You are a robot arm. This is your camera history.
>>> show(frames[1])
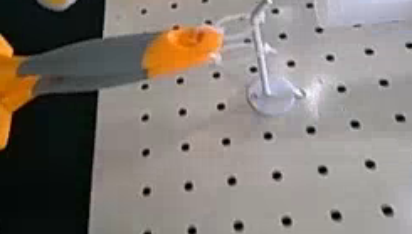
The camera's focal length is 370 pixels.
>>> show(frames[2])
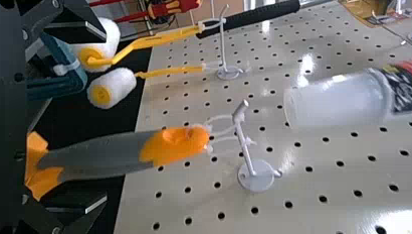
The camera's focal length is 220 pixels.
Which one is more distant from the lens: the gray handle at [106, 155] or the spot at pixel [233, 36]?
The spot at pixel [233, 36]
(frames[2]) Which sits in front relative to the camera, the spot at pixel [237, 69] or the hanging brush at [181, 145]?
The hanging brush at [181, 145]
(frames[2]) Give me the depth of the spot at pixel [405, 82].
13 centimetres
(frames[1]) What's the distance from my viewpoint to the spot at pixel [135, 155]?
26 centimetres
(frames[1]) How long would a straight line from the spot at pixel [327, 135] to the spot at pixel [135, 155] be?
13 centimetres
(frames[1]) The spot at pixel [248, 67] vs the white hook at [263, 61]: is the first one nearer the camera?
No
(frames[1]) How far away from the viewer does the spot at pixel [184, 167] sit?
25 centimetres
